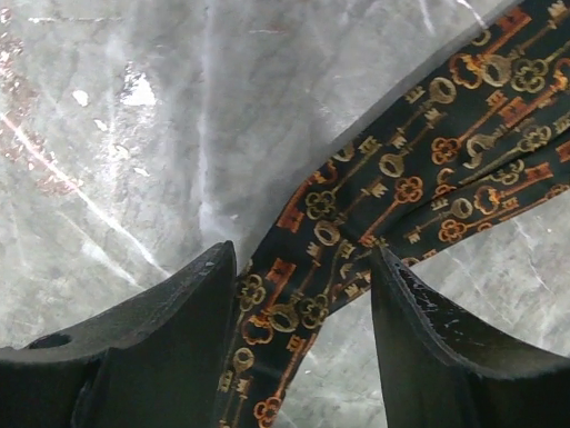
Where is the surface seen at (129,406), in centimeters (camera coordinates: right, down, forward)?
(-2.2, 2.7, 7.0)

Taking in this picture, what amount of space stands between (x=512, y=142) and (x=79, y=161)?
14.9 cm

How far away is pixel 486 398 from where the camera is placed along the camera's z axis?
0.152 feet

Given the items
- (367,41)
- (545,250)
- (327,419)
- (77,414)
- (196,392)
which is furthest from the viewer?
(327,419)

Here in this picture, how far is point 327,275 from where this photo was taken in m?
0.176

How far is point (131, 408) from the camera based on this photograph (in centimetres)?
7.0

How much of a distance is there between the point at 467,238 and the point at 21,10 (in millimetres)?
172

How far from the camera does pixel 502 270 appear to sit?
200mm

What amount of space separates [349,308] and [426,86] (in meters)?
0.097

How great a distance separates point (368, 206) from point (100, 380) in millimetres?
122

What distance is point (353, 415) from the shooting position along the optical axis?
232 millimetres

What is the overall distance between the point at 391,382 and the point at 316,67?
0.326ft

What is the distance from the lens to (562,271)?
203 mm

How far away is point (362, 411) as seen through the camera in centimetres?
23.2

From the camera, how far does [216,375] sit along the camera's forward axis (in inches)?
4.83

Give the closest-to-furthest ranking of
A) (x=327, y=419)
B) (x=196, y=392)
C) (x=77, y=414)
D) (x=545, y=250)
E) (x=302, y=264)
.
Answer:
(x=77, y=414)
(x=196, y=392)
(x=302, y=264)
(x=545, y=250)
(x=327, y=419)

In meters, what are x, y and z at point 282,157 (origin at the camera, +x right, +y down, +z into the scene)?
(0.000, -0.020, 0.168)

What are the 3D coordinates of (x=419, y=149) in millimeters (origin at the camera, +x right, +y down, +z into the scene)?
(46, -22, 160)

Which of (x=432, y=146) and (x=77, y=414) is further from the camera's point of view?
(x=432, y=146)

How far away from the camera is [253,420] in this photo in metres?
0.183

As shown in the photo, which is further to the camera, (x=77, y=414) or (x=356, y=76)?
(x=356, y=76)

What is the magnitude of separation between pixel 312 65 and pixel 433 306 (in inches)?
3.63

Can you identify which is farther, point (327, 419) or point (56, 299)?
point (327, 419)
